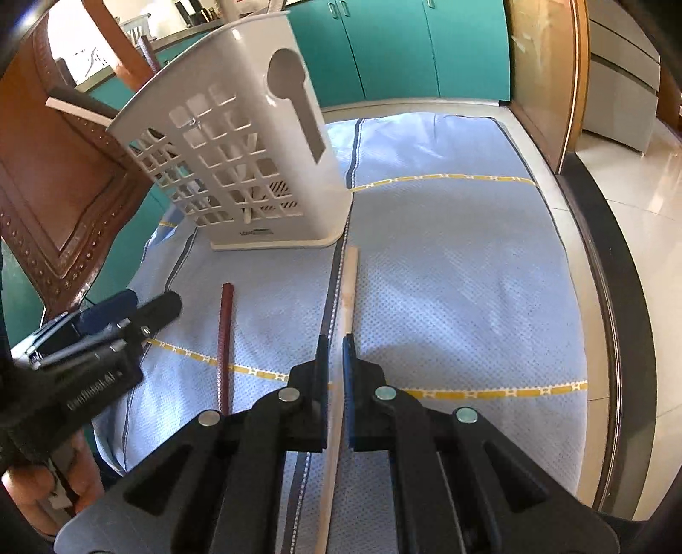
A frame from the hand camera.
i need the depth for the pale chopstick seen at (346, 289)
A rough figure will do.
Approximately 16 centimetres.
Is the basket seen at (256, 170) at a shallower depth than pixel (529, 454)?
No.
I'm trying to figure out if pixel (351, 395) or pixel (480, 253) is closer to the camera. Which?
Pixel (351, 395).
